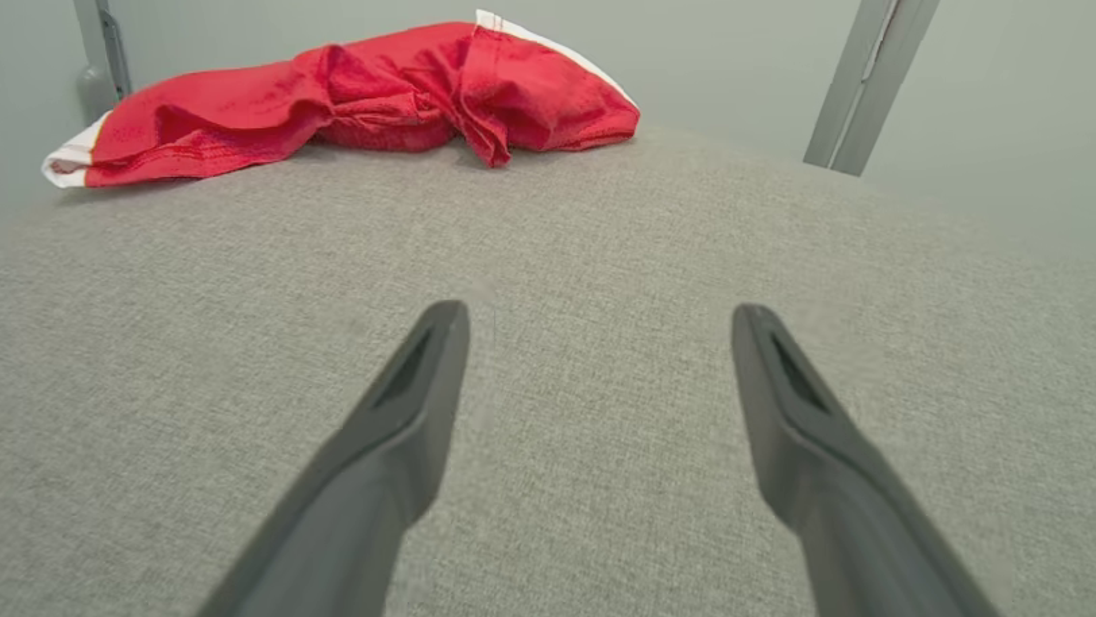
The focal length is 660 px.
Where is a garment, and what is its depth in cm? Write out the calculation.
Position in the image: (475, 78)
Edges: (50, 179), (596, 66)
Size in pixels = sqrt((596 - 50)**2 + (179 - 66)**2) = 558 px
Physical size ~ 31.3 cm
Distance from the camera = focal length * physical size / size in pixels = 660 * 31.3 / 558 = 37.0 cm
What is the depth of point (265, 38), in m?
0.90
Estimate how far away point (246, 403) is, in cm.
23.2
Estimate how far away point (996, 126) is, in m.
0.76
